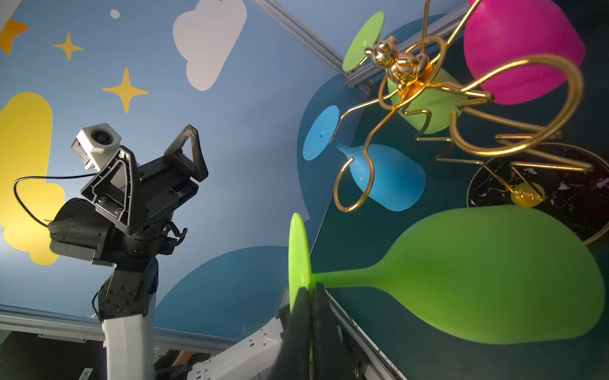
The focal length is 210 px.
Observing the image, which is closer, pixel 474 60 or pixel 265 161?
pixel 474 60

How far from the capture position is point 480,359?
0.974 ft

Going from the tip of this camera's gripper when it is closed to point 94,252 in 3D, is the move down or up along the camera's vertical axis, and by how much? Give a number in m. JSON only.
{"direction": "down", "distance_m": 0.046}

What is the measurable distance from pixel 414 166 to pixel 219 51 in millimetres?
669

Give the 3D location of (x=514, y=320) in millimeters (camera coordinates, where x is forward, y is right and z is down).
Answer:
(106, 103, 69)

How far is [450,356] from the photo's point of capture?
326mm

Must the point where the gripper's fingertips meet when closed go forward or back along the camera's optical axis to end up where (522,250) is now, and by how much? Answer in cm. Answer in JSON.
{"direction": "forward", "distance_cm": 1.9}

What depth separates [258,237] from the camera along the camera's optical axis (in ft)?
2.477

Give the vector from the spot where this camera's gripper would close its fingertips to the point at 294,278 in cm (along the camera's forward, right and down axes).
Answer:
(1.5, -0.5, 0.0)

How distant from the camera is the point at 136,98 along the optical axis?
0.599 metres

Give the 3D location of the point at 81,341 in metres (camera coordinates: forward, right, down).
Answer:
(0.616, -0.645, 0.452)

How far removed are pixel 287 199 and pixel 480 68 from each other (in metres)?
0.643

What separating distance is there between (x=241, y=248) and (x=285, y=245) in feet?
0.520

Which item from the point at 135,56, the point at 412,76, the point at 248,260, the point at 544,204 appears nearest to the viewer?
the point at 412,76

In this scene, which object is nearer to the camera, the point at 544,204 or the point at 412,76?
the point at 412,76

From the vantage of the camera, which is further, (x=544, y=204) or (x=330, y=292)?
(x=330, y=292)

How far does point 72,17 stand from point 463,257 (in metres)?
0.896

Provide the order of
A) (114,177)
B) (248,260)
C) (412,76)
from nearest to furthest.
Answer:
(412,76)
(114,177)
(248,260)

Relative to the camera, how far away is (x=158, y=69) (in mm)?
616

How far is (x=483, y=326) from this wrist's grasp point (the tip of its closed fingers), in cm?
9.3

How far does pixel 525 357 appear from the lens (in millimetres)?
265

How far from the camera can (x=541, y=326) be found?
10.7cm

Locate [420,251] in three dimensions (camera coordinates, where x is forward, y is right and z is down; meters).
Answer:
(0.119, 0.064, 0.041)

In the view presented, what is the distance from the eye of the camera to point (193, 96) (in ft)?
2.150

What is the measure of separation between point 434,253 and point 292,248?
7.8cm

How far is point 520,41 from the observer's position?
0.208m

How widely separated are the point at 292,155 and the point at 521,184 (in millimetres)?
607
